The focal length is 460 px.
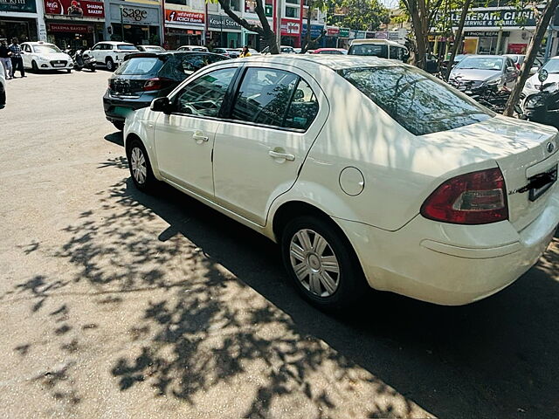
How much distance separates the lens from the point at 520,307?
3414mm

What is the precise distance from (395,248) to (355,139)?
0.73 metres

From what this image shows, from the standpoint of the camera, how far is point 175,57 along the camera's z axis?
842 cm

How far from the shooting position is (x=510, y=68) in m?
16.1

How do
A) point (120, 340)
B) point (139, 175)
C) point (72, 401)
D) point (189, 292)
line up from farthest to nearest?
point (139, 175)
point (189, 292)
point (120, 340)
point (72, 401)

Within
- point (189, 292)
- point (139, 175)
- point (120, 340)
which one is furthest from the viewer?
point (139, 175)

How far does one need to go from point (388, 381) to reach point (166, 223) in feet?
9.80

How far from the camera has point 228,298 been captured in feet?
11.5

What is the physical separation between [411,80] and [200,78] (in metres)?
2.02

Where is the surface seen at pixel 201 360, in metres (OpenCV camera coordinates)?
(-0.48, 0.94, 2.82)

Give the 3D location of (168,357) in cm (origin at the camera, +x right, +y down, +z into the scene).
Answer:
(-69, 92, 284)

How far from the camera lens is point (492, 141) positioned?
275 cm

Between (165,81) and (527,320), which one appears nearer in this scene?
(527,320)

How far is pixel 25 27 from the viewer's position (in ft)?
109

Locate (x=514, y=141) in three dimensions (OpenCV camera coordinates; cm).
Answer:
(145, -42, 281)

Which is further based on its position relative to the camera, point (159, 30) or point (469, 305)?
point (159, 30)

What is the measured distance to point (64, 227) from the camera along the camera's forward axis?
15.5 ft

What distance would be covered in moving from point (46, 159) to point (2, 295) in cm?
429

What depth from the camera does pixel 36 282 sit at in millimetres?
3658

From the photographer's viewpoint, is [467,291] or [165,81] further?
[165,81]

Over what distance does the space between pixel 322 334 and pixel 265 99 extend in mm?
1853

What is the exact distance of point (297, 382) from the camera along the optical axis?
265 centimetres

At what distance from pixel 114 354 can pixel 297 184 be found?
162 cm
